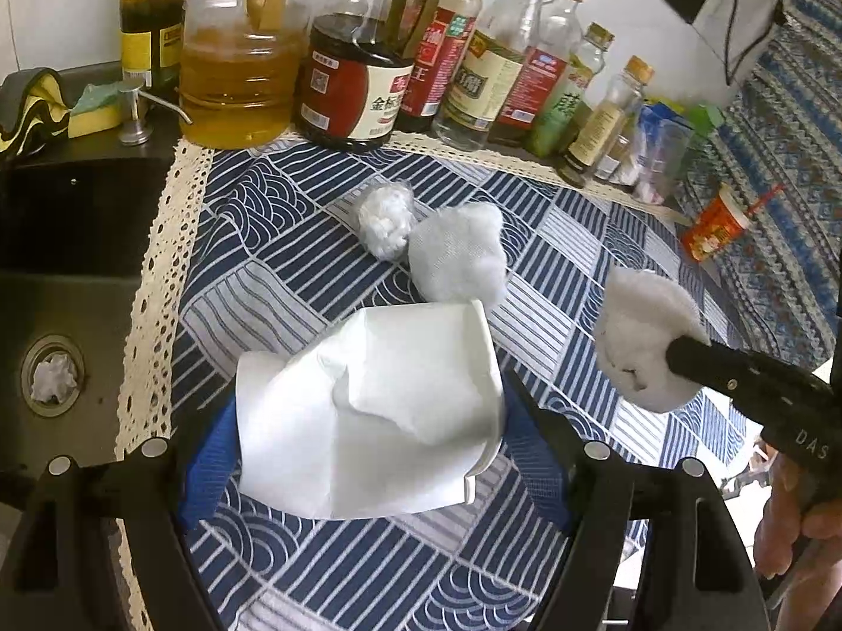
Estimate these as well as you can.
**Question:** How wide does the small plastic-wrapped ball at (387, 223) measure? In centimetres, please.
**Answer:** 4.5 cm

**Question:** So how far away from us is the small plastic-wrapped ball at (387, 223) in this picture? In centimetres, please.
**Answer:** 24.9 cm

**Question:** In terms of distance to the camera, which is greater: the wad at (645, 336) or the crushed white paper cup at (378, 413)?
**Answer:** the wad

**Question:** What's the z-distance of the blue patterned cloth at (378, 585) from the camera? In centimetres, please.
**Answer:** 14.9 cm

